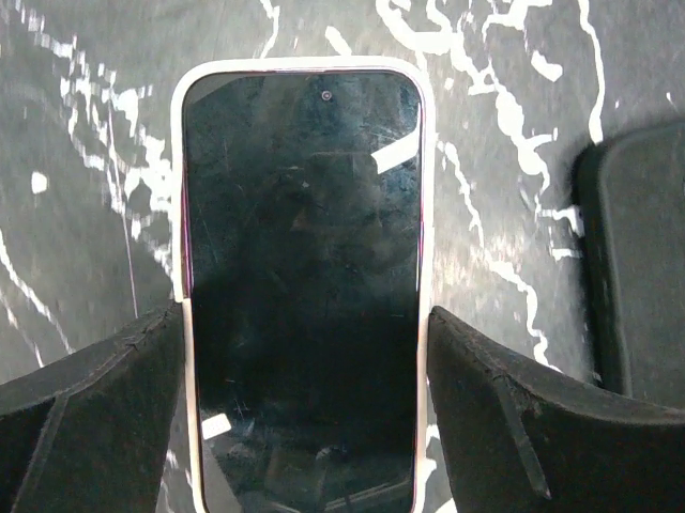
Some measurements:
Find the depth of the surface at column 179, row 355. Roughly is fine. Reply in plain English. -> It's about 5 inches away.
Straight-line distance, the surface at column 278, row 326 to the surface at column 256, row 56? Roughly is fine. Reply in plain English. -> Around 3 inches, point to point.
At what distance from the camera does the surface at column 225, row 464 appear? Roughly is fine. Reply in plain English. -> Somewhere near 6 inches.
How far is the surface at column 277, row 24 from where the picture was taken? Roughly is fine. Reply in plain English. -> Close to 6 inches.
